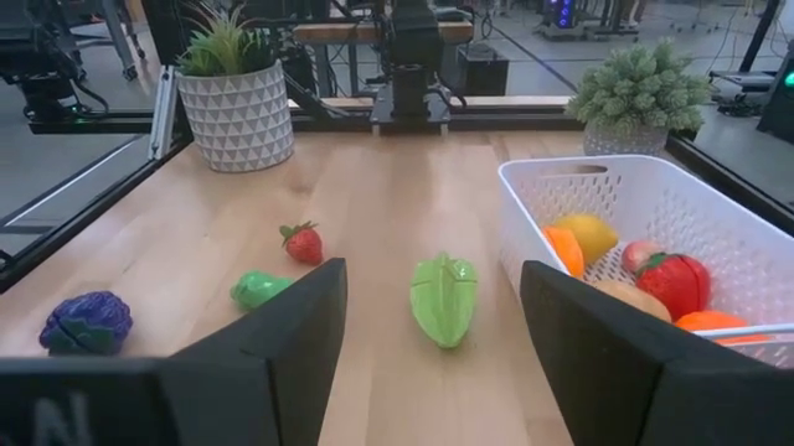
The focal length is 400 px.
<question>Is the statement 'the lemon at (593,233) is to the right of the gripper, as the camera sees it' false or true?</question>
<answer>True.</answer>
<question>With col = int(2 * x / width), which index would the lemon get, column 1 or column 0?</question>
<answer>Column 1.</answer>
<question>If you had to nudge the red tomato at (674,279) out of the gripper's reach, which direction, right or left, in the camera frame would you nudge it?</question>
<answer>Right.</answer>
